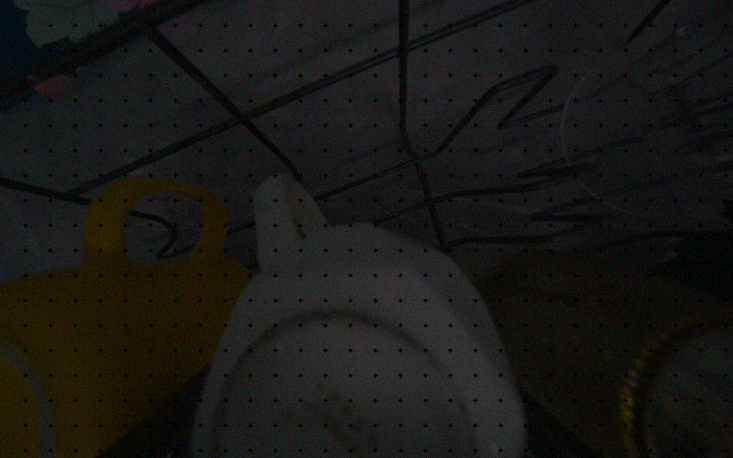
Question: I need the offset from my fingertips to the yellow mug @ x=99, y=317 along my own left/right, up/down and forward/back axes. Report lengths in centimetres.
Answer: 7.5 cm to the left, 3.2 cm up, 0.3 cm back.

